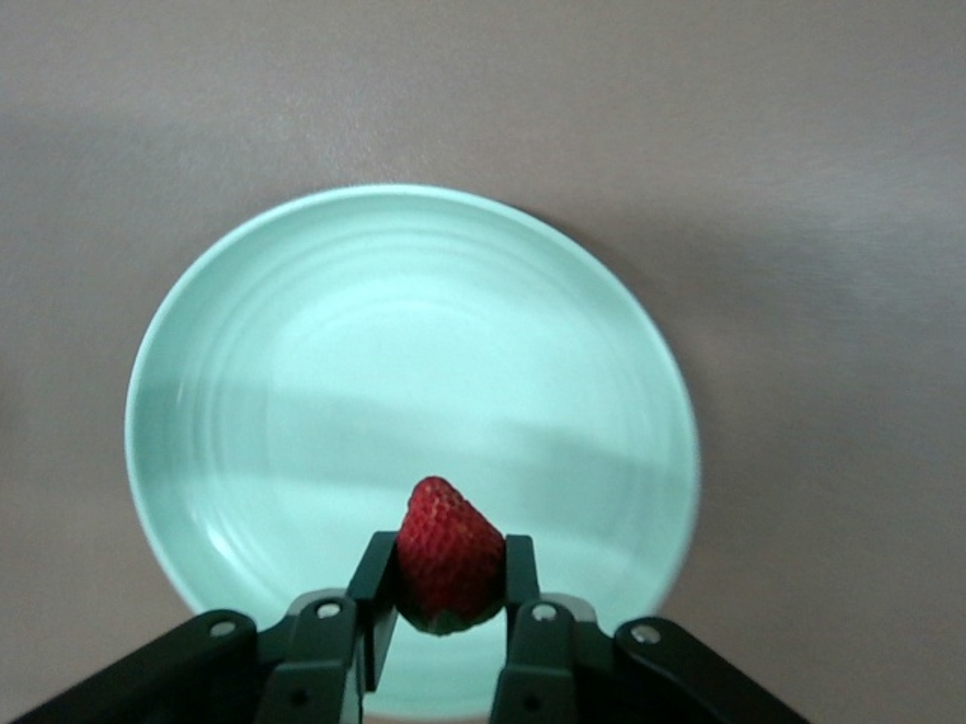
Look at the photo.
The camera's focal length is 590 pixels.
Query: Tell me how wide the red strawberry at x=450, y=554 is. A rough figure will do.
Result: 0.03 m
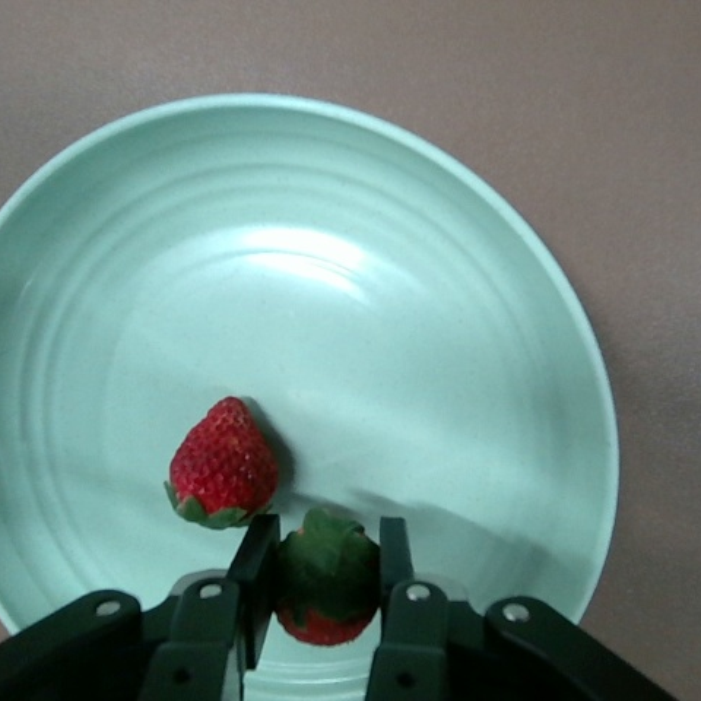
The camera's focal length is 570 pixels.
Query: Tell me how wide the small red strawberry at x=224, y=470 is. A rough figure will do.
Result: 0.03 m
